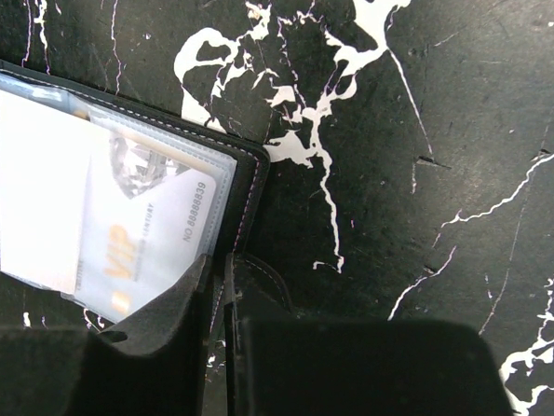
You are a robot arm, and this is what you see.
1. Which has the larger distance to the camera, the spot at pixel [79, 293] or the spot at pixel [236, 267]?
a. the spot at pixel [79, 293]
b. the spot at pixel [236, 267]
a.
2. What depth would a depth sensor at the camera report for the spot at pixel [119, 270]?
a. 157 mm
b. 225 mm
a.
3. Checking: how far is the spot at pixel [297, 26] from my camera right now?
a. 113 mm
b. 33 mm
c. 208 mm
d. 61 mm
a.
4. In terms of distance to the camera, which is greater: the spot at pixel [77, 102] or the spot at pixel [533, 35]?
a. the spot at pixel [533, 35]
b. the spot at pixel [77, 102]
b.
